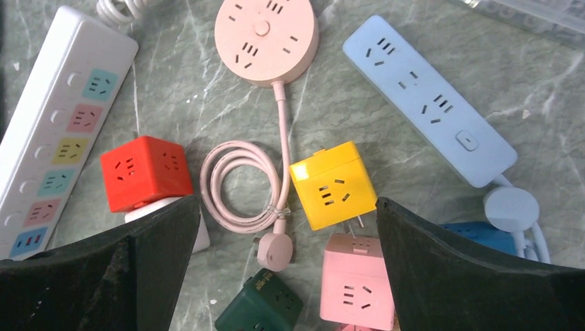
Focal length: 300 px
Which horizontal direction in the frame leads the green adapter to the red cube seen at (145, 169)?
left
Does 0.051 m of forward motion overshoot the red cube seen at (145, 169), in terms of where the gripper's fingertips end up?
No
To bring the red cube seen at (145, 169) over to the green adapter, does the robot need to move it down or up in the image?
down
